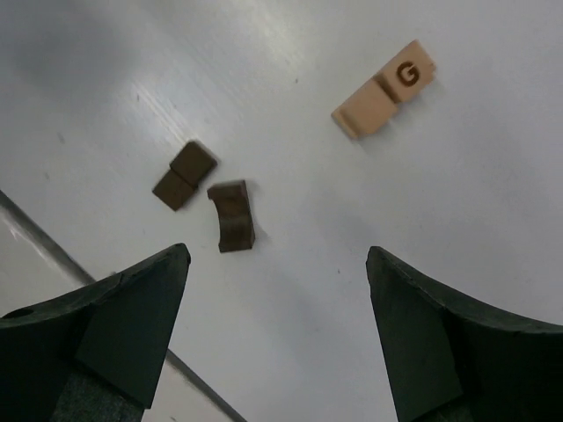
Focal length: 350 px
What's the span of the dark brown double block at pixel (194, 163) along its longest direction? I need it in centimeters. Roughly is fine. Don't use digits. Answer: Six centimetres.
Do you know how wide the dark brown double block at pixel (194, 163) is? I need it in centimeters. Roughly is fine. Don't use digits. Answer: Three centimetres.
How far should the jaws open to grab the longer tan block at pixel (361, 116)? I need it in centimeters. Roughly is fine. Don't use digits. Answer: Three centimetres.
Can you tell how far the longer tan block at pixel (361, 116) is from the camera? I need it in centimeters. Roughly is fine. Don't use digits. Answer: Twenty-six centimetres.
